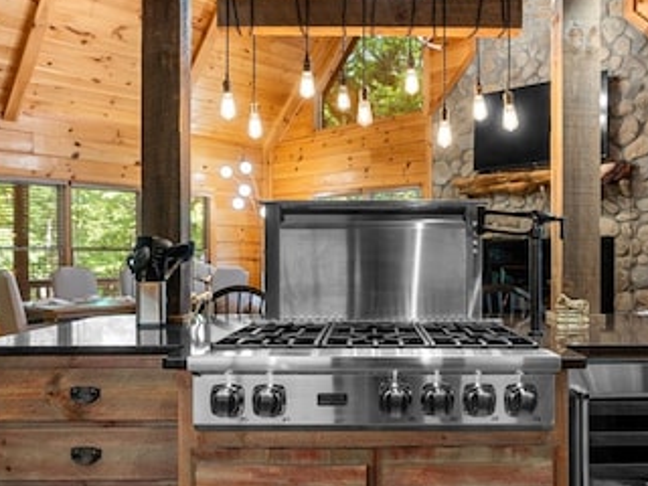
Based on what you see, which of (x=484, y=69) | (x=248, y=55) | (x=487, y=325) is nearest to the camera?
(x=487, y=325)

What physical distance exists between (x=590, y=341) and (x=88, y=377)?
154 centimetres

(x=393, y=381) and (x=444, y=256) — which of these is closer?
(x=393, y=381)

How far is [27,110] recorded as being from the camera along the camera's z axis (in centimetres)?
748

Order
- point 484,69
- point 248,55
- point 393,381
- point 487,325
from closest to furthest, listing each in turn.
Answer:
point 393,381
point 487,325
point 484,69
point 248,55

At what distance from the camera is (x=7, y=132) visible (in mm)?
7352

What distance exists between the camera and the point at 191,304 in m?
2.66

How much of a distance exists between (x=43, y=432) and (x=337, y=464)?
921 mm

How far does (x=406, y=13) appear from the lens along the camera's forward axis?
3038 millimetres

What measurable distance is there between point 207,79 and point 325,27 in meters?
6.00

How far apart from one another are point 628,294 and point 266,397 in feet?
17.0

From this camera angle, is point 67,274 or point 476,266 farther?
point 67,274

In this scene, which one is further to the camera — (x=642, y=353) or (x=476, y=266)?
(x=476, y=266)

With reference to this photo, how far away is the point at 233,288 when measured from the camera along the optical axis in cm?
249

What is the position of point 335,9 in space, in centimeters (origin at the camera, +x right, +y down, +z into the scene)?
(6, -108, 304)

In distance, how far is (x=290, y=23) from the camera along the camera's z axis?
307 centimetres

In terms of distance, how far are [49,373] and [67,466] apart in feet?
0.94

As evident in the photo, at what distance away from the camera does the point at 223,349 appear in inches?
72.4

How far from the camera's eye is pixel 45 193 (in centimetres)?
774

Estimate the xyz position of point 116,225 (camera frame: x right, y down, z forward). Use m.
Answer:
(-2.59, -0.21, 8.35)

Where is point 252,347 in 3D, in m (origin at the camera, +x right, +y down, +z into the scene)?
(-0.20, 0.29, 1.85)

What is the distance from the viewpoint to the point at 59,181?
778 centimetres

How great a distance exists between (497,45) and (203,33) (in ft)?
11.1
